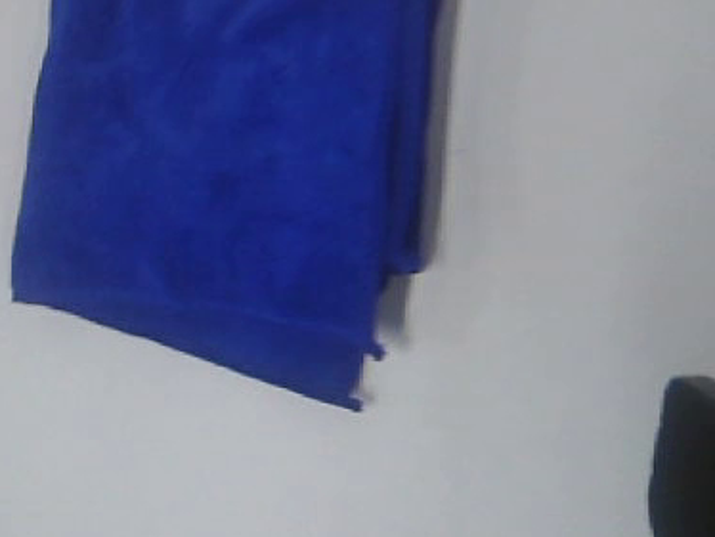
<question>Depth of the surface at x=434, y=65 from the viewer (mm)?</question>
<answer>It's 355 mm away.</answer>
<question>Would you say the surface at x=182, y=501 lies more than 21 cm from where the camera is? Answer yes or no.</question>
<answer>Yes</answer>
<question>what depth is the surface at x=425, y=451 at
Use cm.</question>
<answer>It's about 35.2 cm away.</answer>
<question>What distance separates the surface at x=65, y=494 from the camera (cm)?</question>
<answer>Looks like 40.4 cm.</answer>
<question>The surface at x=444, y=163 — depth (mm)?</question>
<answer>Approximately 352 mm.</answer>
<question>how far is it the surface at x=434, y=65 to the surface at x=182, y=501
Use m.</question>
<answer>Roughly 0.197 m.</answer>
